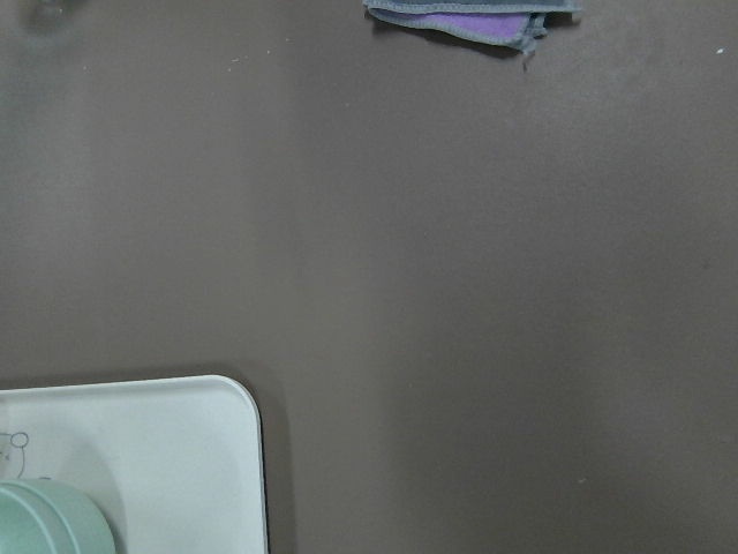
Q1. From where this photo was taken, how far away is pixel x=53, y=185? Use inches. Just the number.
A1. 17.5

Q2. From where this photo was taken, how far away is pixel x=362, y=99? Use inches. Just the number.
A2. 14.4

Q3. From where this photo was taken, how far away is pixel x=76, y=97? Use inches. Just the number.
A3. 17.6

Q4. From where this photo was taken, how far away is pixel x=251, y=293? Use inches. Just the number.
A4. 14.9

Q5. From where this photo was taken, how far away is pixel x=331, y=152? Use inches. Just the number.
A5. 14.6

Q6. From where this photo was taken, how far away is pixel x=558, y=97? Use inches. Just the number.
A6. 12.8

